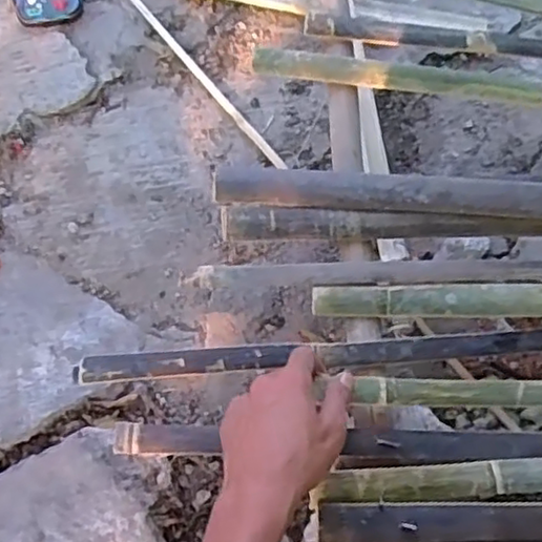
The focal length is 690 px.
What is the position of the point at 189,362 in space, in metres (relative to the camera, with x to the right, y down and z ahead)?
(-0.071, 0.079, 0.592)

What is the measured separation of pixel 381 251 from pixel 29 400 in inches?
15.23

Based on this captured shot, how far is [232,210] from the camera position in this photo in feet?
2.12

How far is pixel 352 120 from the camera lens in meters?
0.71

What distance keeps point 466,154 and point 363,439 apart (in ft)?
1.22

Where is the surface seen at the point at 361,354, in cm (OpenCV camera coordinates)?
(8.0, 7.4, 60.8)

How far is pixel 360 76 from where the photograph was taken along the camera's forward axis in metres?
0.71

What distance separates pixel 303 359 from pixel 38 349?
28.3 centimetres

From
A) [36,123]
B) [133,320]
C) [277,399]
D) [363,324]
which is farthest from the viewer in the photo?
[36,123]

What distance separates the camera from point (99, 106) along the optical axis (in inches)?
31.80

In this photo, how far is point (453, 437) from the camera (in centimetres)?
58.6

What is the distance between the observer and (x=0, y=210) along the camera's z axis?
75.3 centimetres

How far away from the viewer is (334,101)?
712mm

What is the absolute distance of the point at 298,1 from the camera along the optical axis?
0.87m

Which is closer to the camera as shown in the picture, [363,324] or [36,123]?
[363,324]

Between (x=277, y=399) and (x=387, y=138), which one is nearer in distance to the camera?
(x=277, y=399)

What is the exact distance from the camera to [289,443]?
1.591ft

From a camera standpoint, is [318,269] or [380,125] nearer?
[318,269]

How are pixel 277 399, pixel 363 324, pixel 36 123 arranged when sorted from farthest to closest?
pixel 36 123, pixel 363 324, pixel 277 399

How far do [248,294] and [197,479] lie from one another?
19.0 centimetres

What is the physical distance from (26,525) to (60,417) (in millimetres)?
98

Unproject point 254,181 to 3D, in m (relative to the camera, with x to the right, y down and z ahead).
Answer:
(-0.016, -0.085, 0.646)

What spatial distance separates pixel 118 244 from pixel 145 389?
165mm
